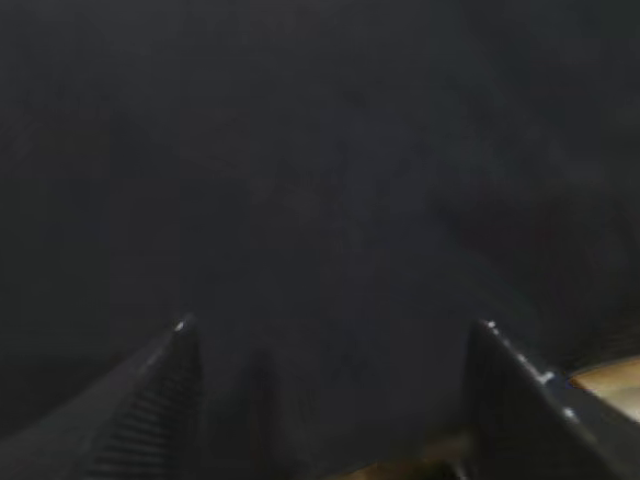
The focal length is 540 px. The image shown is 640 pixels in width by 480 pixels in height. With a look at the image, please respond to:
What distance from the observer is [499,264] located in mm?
298

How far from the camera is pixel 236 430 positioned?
25.5cm

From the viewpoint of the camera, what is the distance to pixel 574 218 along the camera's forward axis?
313mm

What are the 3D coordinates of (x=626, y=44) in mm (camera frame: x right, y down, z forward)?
(218, -139, 380)

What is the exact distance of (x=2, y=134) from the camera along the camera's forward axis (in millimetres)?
330

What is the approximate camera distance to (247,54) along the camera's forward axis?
367mm

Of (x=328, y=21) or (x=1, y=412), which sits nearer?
(x=1, y=412)

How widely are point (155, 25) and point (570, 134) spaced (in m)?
0.289

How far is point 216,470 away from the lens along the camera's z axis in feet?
0.810

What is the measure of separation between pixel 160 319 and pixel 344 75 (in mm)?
199

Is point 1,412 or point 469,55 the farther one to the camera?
point 469,55

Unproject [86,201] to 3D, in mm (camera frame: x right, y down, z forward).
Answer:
(-134, -22, 310)

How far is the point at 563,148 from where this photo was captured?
0.336 metres

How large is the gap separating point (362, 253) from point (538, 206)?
0.110 m

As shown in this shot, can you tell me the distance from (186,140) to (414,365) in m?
0.189

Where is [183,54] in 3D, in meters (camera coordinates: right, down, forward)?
(-0.093, -0.127, 0.365)

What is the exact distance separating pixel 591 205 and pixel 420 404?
0.159 meters

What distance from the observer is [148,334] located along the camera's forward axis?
0.898 ft

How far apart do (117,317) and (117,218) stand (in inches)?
2.33

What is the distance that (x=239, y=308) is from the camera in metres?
0.282
